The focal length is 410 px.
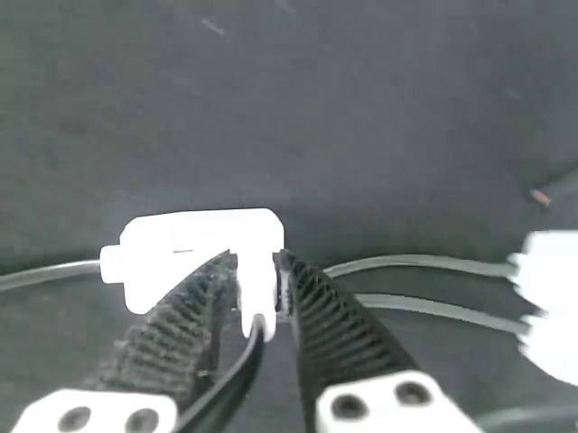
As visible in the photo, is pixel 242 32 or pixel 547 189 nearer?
pixel 242 32

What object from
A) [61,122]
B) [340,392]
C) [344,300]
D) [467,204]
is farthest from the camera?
[467,204]

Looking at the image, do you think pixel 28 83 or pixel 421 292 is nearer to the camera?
pixel 28 83

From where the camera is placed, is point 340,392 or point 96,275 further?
point 96,275

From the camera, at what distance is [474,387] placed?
176 millimetres

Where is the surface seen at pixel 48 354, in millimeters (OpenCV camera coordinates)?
(-81, 49, 141)

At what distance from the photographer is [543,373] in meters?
0.181

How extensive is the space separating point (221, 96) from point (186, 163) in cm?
2.5

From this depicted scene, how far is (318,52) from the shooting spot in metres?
0.134

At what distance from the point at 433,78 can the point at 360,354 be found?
0.100 m

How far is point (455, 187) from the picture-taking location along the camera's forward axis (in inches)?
6.03

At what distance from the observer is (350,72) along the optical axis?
0.137 metres

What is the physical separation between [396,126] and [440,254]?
5.3 centimetres

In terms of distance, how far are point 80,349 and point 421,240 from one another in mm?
128

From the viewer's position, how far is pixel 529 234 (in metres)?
0.164

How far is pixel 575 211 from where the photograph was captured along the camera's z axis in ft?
0.541

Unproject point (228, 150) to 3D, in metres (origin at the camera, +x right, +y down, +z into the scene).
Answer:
(-0.018, -0.020, 0.136)

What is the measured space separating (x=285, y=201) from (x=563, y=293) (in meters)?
0.126

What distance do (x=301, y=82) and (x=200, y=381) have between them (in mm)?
95

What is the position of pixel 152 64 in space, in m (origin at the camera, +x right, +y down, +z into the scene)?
(-0.040, -0.045, 0.127)

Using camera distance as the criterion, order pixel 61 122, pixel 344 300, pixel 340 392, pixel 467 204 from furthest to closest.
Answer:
pixel 467 204, pixel 61 122, pixel 344 300, pixel 340 392

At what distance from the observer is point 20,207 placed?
0.424 feet

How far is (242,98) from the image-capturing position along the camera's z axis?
13.3 cm
